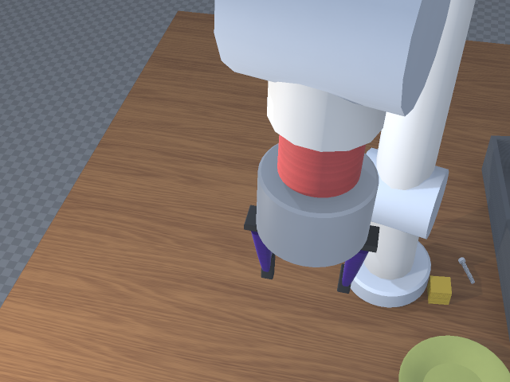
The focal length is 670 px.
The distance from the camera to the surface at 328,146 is 37 cm.
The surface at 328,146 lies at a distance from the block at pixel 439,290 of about 61 cm.
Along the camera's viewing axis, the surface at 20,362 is 90 cm out.
